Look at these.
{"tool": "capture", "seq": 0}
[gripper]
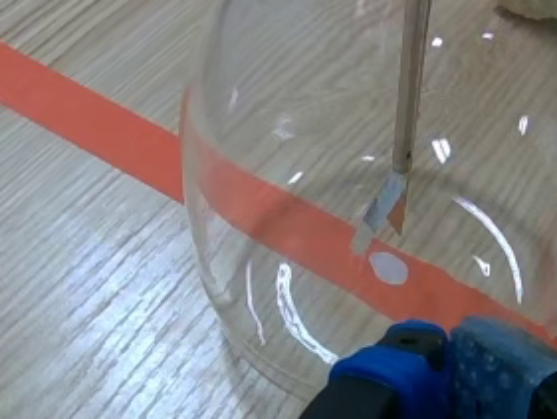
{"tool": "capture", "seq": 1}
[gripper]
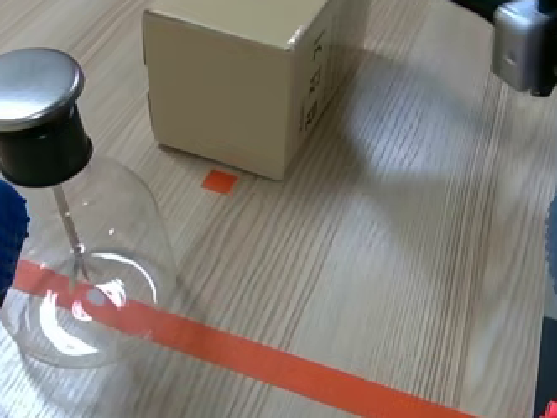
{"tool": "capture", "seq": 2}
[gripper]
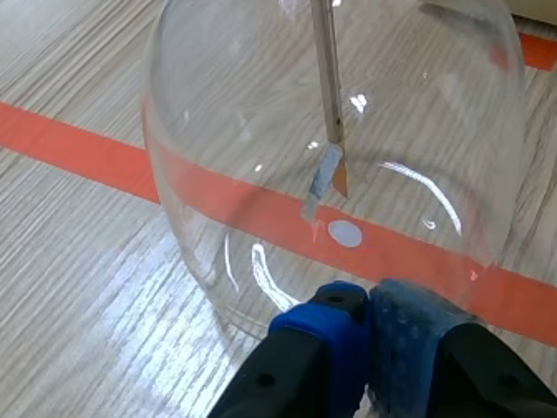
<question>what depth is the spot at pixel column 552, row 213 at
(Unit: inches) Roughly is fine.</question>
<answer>8 inches</answer>
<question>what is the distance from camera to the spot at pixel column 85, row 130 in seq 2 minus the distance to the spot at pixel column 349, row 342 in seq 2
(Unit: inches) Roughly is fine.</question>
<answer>5 inches</answer>
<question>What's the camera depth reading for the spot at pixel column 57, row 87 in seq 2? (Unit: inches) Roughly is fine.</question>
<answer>11 inches</answer>
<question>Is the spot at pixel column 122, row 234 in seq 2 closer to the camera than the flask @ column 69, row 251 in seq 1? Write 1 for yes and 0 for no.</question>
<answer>1</answer>
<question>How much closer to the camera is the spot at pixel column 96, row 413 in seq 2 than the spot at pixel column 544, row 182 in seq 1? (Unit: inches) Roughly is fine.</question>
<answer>10 inches</answer>
